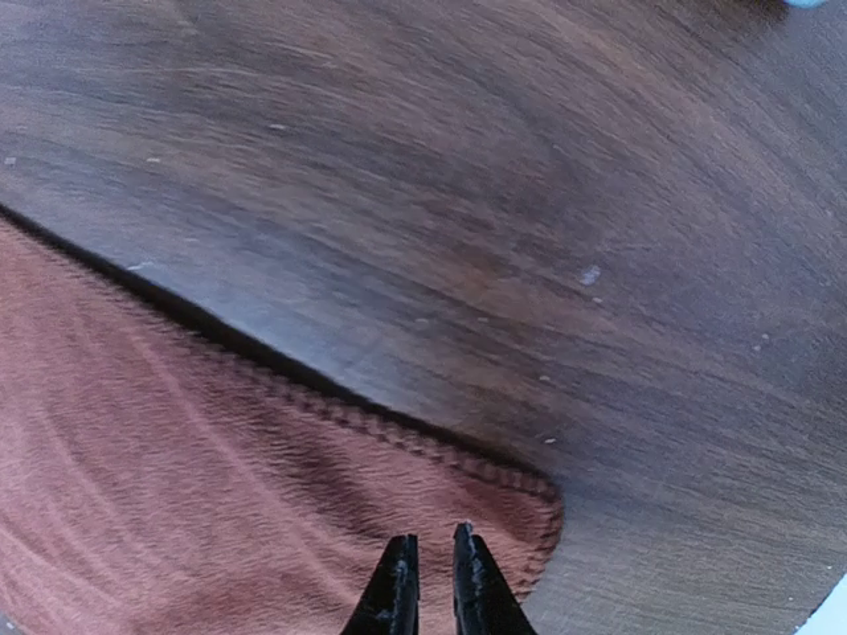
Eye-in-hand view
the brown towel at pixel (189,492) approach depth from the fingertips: 2.2 centimeters
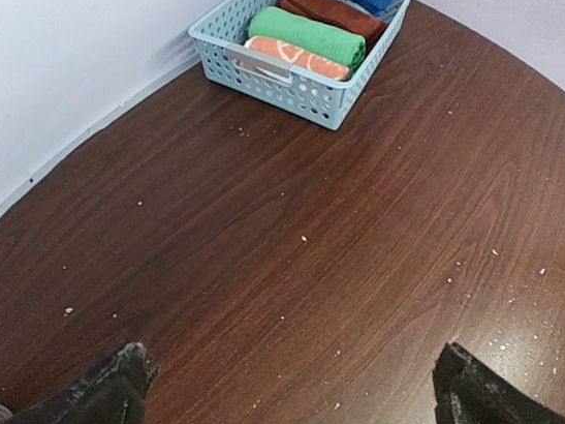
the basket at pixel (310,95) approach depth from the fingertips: 30.7 centimeters
